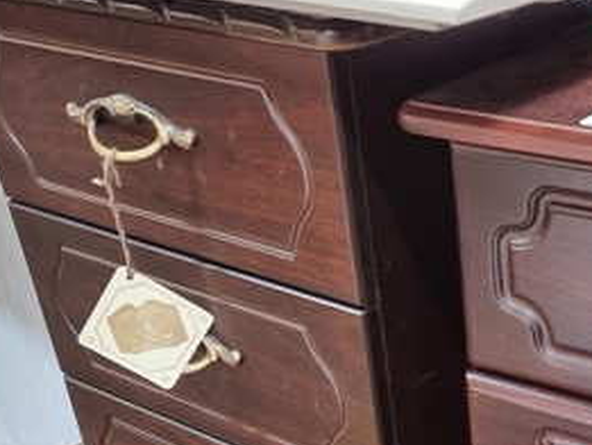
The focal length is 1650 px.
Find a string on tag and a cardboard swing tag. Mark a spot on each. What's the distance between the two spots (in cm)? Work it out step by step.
String on tag: at (114, 205), depth ≈ 121.0 cm
Cardboard swing tag: at (146, 328), depth ≈ 127.2 cm
Offset in the image plane ≈ 8.5 cm
Depth offset = 127.2 - 121.0 = 6.2 cm
Total distance = √(offset in the image plane² + depth offset²) = √(8.5² + 6.2²) = 10.5 cm
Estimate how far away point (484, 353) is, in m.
1.120
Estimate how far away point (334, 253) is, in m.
1.114
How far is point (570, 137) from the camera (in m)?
0.978
